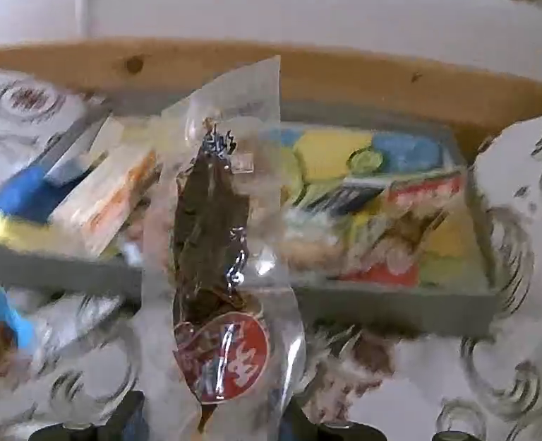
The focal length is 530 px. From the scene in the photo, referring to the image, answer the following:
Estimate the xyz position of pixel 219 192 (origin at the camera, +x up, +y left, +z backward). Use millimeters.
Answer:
(8, 14, -145)

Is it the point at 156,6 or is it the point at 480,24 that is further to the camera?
the point at 156,6

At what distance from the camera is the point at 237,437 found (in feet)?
0.392

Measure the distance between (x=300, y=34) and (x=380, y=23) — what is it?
0.088 m

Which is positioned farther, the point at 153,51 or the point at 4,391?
the point at 153,51

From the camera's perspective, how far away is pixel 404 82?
1.609 feet

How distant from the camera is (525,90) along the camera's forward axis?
0.470 m

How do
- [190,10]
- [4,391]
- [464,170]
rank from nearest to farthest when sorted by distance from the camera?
[4,391], [464,170], [190,10]

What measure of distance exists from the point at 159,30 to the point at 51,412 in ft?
1.495

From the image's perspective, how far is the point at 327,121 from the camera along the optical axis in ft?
1.685

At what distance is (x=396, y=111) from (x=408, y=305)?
25.9 centimetres

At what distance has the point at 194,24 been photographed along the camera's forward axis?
56.8cm

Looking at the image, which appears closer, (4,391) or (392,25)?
(4,391)

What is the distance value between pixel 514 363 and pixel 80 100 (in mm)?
461

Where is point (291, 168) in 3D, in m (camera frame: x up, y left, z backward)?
(0.047, -0.018, -0.476)

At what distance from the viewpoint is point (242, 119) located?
154 mm

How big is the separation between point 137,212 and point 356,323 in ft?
0.597

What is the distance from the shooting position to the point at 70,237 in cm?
32.7

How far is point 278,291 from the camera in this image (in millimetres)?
131

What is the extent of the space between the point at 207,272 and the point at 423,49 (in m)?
0.486

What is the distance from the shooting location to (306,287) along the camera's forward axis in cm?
29.7

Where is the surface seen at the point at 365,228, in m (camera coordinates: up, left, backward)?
(-0.005, -0.068, -0.375)

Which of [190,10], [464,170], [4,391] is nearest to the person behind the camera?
[4,391]
